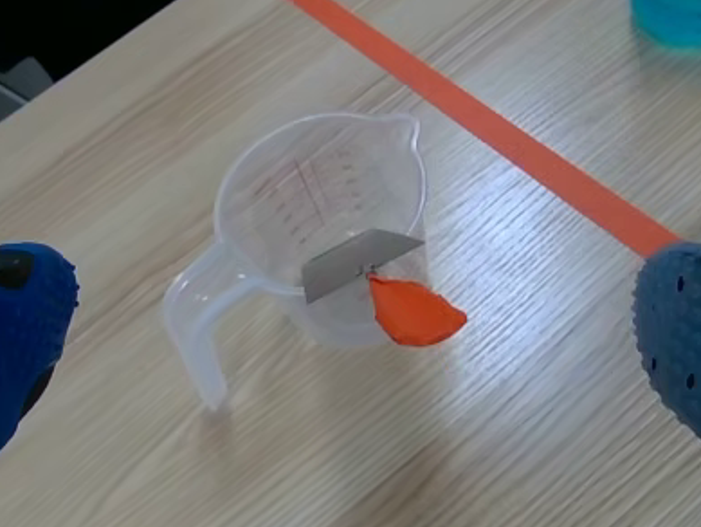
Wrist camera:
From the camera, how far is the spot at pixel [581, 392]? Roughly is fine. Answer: 32 cm
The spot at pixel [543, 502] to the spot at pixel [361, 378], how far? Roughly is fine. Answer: 10 cm
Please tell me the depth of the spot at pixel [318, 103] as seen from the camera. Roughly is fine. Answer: 45 cm
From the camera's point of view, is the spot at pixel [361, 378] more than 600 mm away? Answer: Nope
